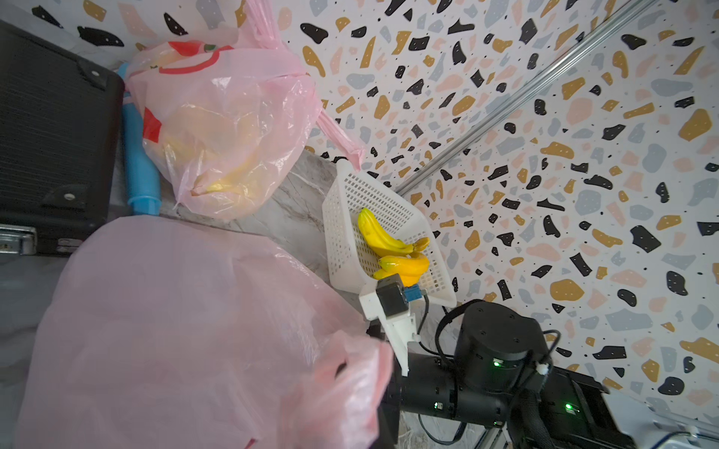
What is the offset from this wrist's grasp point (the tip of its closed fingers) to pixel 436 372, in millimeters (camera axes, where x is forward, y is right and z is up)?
(166, 84, -85)

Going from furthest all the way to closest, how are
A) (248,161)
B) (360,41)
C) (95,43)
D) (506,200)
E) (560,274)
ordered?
(506,200)
(560,274)
(360,41)
(95,43)
(248,161)

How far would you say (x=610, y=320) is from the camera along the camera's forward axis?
1.938ft

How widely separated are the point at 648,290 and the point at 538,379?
61.1 centimetres

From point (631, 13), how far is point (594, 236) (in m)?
0.497

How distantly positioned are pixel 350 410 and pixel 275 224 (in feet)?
1.308

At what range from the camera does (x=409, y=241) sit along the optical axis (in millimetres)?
704

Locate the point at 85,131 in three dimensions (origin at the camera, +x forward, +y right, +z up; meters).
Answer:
(0.242, -0.259, 0.093)

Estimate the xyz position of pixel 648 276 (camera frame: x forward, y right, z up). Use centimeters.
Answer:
(56.5, 65.8, -8.9)

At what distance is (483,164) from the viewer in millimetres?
794

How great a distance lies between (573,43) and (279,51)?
0.764m

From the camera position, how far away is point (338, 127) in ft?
1.264

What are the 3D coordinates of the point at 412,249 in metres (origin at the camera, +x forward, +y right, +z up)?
(0.606, 0.138, -0.035)

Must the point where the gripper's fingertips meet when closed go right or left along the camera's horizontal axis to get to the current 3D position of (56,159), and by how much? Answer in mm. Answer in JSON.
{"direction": "left", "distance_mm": 257}

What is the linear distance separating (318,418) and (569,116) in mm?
897

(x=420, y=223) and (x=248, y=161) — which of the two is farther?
(x=420, y=223)

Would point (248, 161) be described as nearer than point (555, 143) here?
Yes

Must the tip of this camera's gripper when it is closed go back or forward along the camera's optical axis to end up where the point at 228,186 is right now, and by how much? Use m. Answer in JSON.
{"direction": "forward", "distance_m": 0.212}

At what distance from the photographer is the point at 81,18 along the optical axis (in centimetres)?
33.9

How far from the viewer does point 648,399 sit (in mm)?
543

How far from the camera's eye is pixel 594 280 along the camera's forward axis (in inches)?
24.25

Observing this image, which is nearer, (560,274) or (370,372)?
(370,372)

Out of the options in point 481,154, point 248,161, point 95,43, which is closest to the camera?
point 248,161

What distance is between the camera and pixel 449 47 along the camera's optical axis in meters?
0.550

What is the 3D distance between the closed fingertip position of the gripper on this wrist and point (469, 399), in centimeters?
20.9

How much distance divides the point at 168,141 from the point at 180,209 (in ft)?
0.316

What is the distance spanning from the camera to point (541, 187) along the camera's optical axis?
0.699 metres
